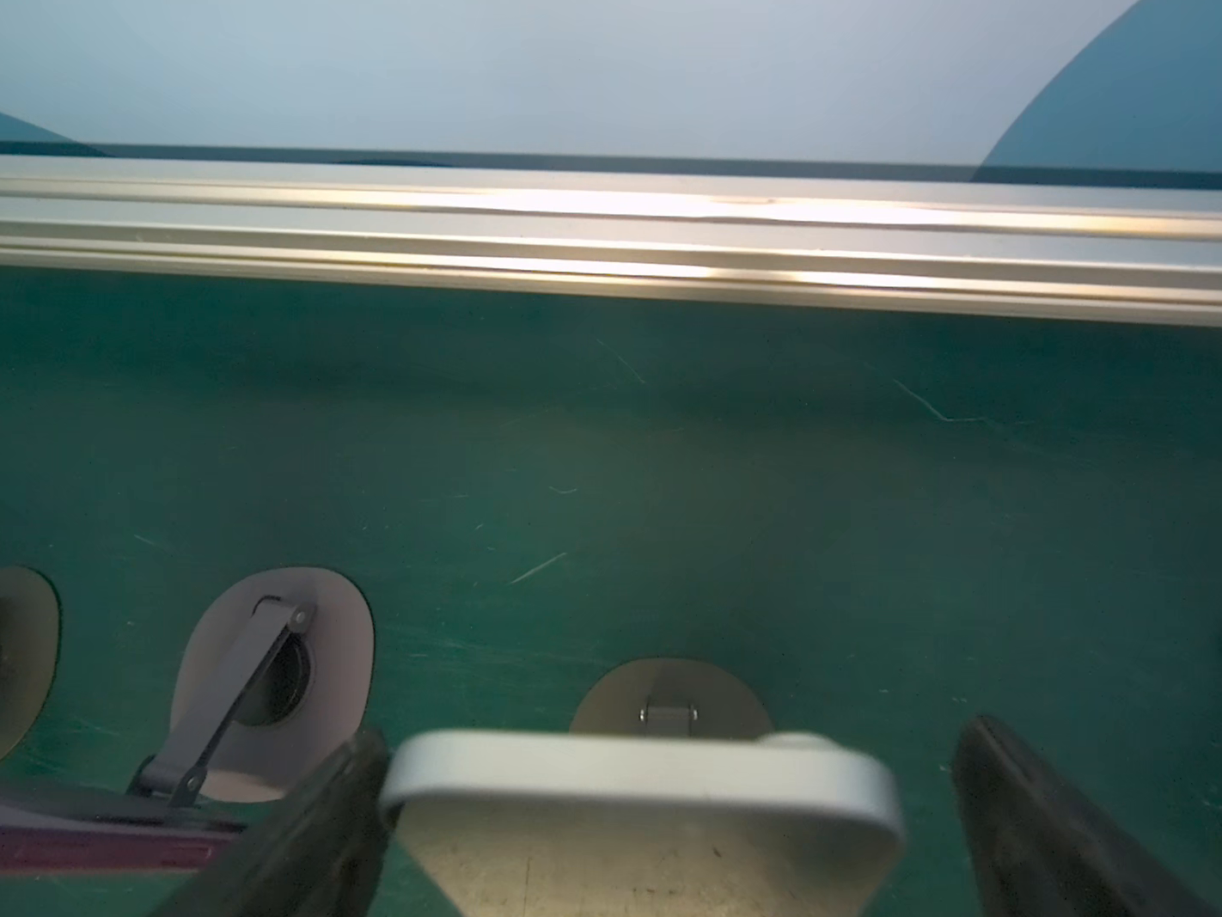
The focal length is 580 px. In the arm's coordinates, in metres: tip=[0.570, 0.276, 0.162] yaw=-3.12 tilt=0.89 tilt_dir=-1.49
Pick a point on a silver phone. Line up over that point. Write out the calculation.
Silver phone: pixel (638, 784)
Going straight down, the gripper lands at: (657, 753)
Error right in the picture ≈ -0.001 m
Error up in the picture ≈ -0.001 m
Picture right, in the arm's axes = (cos(yaw), sin(yaw)) = (cos(-3.12), sin(-3.12)) = (-1.000, -0.022)
Picture up, in the arm's axes = (-sin(yaw), cos(yaw)) = (0.022, -1.000)
Move = error right * picture right + error up * picture up = -0.001 * (-1.000, -0.022) + (-0.001) * (0.022, -1.000) = (0.001, 0.001) m
Target = tip + move = (0.570, 0.276) + (0.001, 0.001) = (0.571, 0.277) m
Distance to move = sqrt(0.001^2 + 0.001^2) = 0.001 m
Lined up before moving (within 0.02 m)? 0.001 < 0.02, so yes
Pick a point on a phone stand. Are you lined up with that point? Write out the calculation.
Phone stand: pixel (669, 708)
Going straight down, the gripper lands at: (657, 753)
Error right in the picture ≈ -0.006 m, after correcting for the viewing angle (in raw pixels, the point is right of the landing spot)
Error up in the picture ≈ 0.005 m
Picture right, in the arm's axes = (cos(yaw), sin(yaw)) = (cos(-3.12), sin(-3.12)) = (-1.000, -0.022)
Picture up, in the arm's axes = (-sin(yaw), cos(yaw)) = (0.022, -1.000)
Move = error right * picture right + error up * picture up = -0.006 * (-1.000, -0.022) + 0.005 * (0.022, -1.000) = (0.006, -0.005) m
Target = tip + move = (0.570, 0.276) + (0.006, -0.005) = (0.576, 0.271) m
Distance to move = sqrt(0.006^2 + (-0.005)^2) = 0.008 m
Lined up (within 0.02 m)? 0.008 < 0.02, so yes
